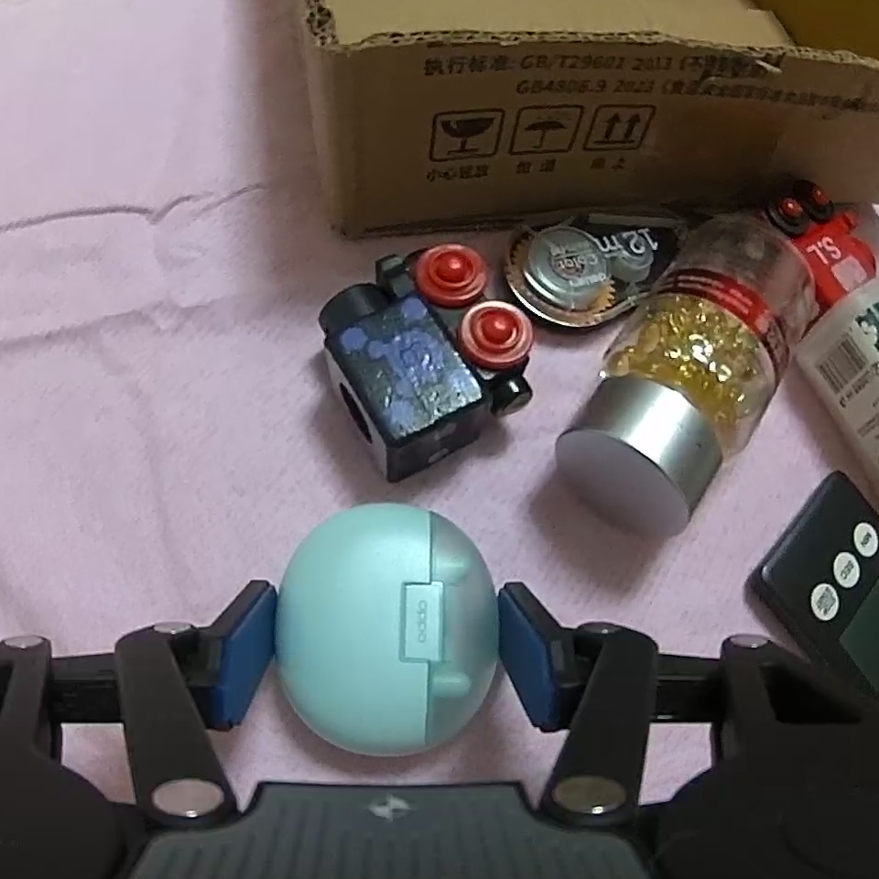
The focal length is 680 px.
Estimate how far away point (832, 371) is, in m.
0.180
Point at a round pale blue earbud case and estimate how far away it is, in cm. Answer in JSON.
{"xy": [386, 629], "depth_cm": 13.3}
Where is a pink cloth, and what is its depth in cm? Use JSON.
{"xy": [29, 276], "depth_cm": 20.1}
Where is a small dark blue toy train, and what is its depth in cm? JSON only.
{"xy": [411, 368], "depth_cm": 16.3}
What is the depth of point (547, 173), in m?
0.195
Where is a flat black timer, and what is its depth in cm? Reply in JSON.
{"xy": [850, 599], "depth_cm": 16.2}
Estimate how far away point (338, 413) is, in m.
0.187
